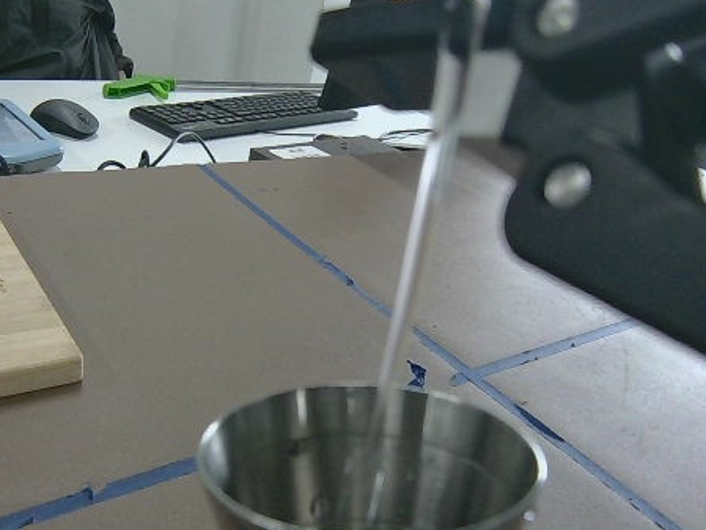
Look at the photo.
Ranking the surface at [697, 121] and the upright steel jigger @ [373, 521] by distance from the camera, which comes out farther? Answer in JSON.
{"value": "upright steel jigger @ [373, 521]"}
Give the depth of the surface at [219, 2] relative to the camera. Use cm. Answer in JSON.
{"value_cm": 258.1}
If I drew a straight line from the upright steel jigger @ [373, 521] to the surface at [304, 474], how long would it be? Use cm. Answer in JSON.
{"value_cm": 1.9}
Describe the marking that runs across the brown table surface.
Strips of blue tape form lines across the brown surface.
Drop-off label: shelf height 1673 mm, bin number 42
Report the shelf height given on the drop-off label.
1673 mm
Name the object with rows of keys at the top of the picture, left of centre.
It is a computer keyboard.
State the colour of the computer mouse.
The computer mouse is black.
